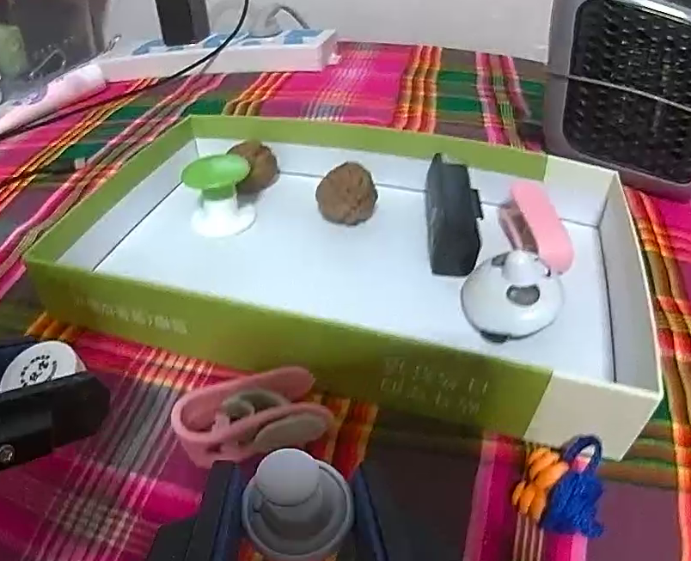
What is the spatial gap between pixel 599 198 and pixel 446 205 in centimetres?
9.0

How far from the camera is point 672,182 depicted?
27.4 centimetres

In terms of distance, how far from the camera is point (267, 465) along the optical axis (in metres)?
0.098

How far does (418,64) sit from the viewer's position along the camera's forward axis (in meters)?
0.483

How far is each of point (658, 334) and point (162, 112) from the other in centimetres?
38.2

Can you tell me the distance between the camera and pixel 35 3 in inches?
19.20

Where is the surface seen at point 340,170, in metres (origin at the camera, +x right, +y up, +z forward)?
(-0.002, 0.053, 0.251)

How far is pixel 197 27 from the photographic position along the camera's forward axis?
48.2 centimetres

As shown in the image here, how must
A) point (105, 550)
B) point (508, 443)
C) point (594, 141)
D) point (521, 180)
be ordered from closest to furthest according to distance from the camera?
1. point (105, 550)
2. point (508, 443)
3. point (521, 180)
4. point (594, 141)

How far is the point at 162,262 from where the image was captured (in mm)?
240

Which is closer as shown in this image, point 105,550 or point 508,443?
point 105,550

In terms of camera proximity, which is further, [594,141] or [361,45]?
[361,45]

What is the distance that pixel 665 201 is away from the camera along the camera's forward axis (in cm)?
28.8

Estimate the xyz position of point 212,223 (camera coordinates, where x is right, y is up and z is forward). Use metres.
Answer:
(-0.065, 0.029, 0.254)

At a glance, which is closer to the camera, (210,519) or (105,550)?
(210,519)

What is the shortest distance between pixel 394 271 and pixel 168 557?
0.169m

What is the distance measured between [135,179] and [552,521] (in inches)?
9.49

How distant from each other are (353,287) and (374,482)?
0.126 m

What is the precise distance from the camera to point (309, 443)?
0.164 metres

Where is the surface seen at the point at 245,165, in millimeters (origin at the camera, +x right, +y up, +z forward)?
(-47, 56, 248)

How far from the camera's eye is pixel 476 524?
14.3 centimetres

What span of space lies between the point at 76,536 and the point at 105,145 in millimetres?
304

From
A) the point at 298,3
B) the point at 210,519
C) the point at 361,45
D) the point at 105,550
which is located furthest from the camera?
the point at 298,3
